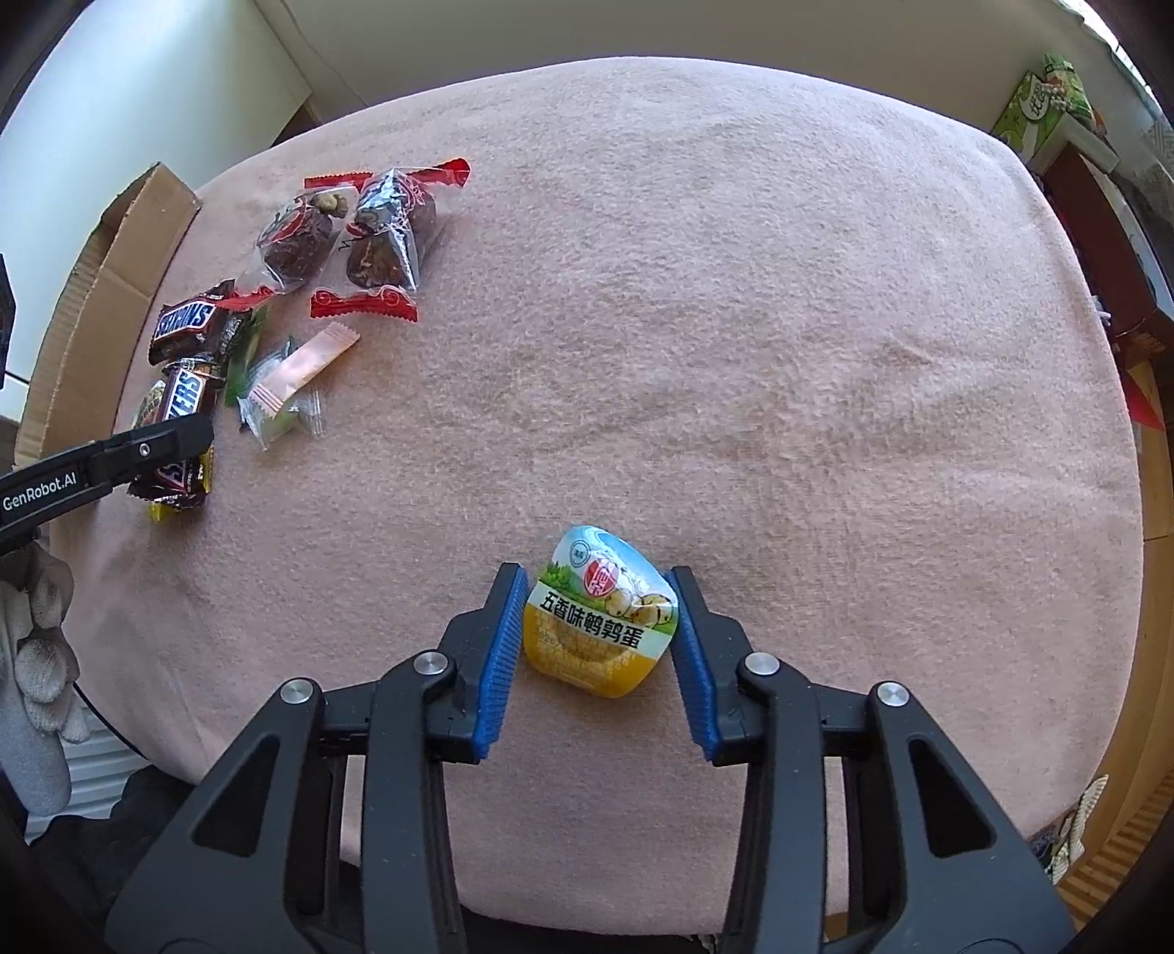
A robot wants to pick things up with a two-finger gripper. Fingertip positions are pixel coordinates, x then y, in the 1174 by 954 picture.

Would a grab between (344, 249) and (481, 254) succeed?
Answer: Yes

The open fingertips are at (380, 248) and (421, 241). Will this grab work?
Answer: No

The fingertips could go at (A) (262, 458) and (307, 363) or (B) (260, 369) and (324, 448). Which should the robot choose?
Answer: B

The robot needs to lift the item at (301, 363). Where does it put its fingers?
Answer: [[264, 365], [331, 429]]

